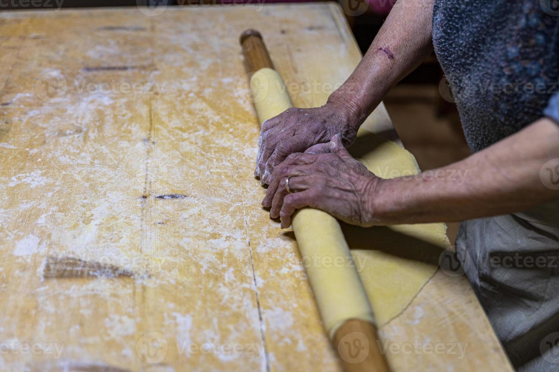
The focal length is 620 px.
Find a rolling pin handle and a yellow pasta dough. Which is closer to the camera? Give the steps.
Rolling pin handle: at (254, 51), depth ≈ 119.0 cm
Yellow pasta dough: at (369, 247), depth ≈ 87.6 cm
Comparison: 87.6 < 119.0
Closer: yellow pasta dough
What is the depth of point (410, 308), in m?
0.81
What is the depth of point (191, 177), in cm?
96.2
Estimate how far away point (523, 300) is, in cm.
98.6
